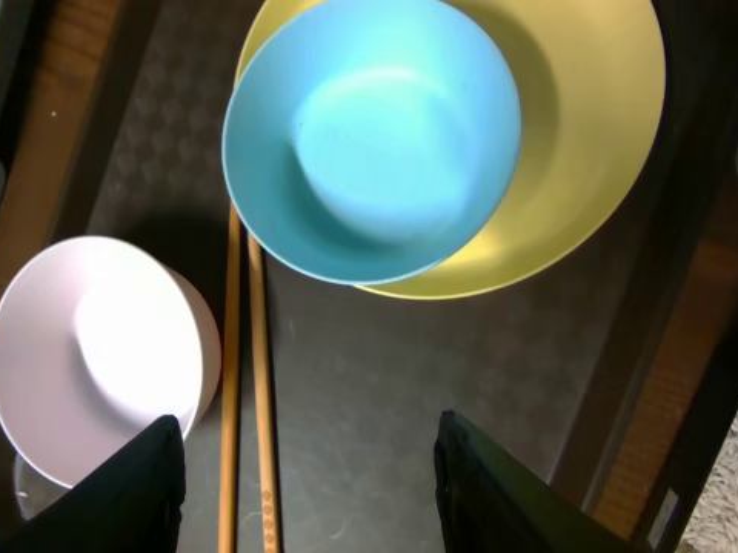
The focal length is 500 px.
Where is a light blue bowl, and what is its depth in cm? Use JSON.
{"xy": [371, 129], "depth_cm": 24.0}
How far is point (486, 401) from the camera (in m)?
0.228
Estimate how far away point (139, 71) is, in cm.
28.7
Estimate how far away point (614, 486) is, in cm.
21.1
